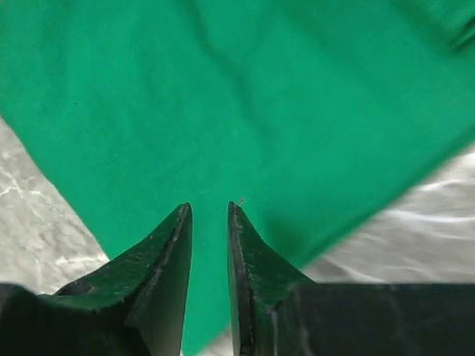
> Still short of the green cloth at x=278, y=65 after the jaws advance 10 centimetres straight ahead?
No.
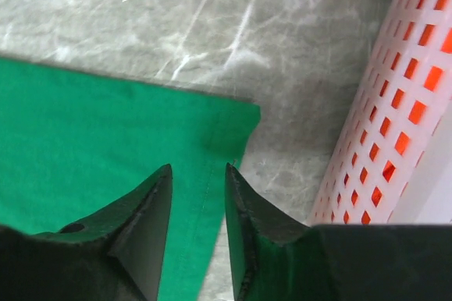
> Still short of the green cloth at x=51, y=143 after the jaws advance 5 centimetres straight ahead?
No.
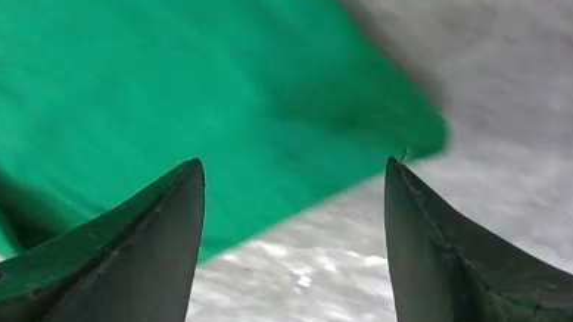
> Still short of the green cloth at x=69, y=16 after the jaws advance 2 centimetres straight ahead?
Yes.
